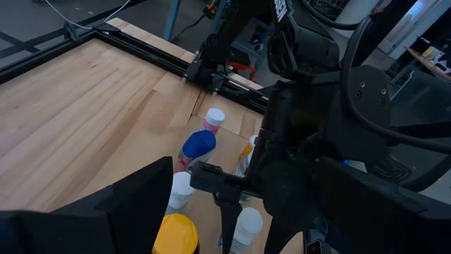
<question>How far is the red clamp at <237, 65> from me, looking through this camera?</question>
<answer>240 cm</answer>
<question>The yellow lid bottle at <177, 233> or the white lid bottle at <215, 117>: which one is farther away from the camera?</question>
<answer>the white lid bottle</answer>
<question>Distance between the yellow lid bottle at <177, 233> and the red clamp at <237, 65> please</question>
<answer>231 cm</answer>
